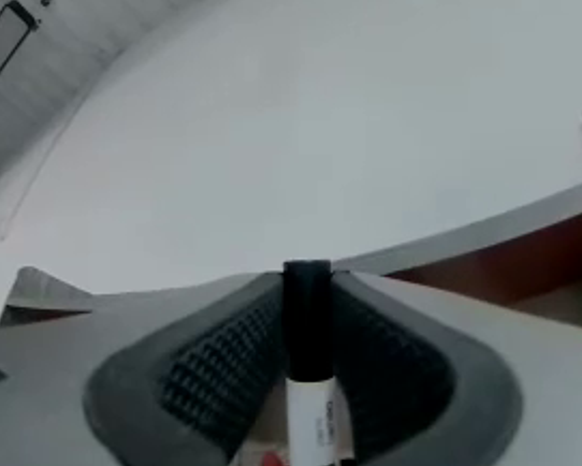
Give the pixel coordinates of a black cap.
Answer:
(308, 323)

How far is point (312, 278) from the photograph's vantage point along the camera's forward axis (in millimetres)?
119

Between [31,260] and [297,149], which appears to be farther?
[31,260]

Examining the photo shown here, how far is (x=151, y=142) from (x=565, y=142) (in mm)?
708

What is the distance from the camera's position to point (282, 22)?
23.70 inches

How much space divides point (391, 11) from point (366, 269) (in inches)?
18.17

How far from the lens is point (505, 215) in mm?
115

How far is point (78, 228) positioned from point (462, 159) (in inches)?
29.30

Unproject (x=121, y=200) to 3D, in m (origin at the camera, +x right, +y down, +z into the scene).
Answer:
(-0.332, -0.048, 0.608)

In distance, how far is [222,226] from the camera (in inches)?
16.11

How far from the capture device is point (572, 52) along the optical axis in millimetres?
224

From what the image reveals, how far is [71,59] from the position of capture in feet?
5.581

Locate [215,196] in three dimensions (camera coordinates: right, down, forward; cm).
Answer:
(-10.3, -4.7, 44.3)

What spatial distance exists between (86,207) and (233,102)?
0.441m

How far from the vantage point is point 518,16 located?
0.897 feet

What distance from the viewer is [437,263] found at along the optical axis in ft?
0.420

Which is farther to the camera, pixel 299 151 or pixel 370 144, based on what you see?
pixel 299 151

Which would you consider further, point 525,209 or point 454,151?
point 454,151
